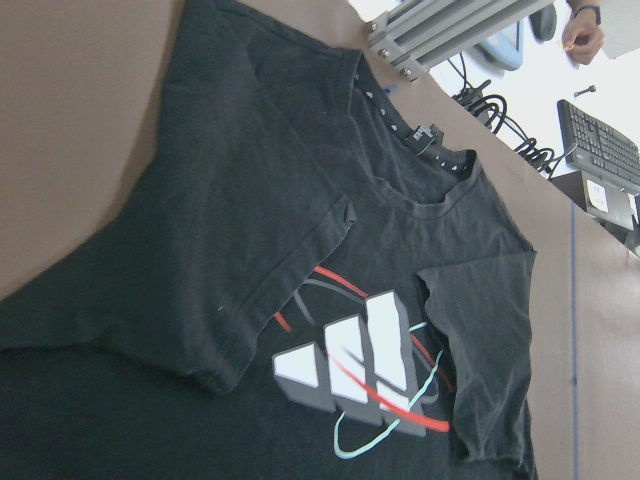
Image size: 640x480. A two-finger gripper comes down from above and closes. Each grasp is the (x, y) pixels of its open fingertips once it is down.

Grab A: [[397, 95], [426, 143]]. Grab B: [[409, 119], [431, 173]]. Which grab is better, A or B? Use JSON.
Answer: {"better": "B", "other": "finger_hits_object"}

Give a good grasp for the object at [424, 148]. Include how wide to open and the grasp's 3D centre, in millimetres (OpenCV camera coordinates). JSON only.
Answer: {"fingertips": [[416, 119], [430, 169]], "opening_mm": 53, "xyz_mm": [105, -100, 475]}

